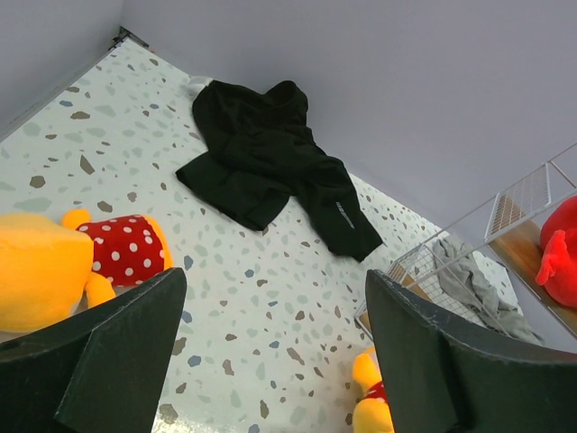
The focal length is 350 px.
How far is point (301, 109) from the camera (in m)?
0.69
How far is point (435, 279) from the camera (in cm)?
76.4
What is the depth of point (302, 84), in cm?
70.3
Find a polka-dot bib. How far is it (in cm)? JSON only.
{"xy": [129, 253], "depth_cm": 34.6}
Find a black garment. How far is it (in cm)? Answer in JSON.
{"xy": [263, 158], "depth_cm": 58.2}
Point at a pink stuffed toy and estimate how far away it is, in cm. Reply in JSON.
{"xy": [557, 272], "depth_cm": 35.7}
